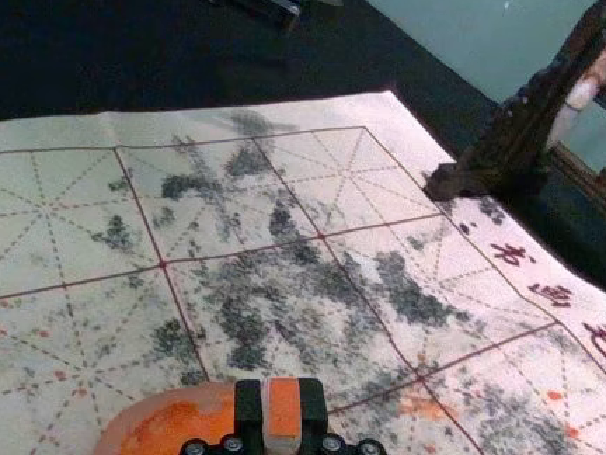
### Assess if the point at 279,188 is at a larger distance from the camera than the point at pixel 284,410. Write 1 for yes and 0 for no.
1

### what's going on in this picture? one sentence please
a gripper is over a white calligraphy practice sheet with a red grid, smudged with dark and orange marks, on a black surface next to a dark carved stand.

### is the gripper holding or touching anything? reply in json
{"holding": null, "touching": "unclear", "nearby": "rounded orange object behind the gripper tips"}

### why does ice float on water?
it's less dense than liquid water

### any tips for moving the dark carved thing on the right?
grip it firmly, keep it upright

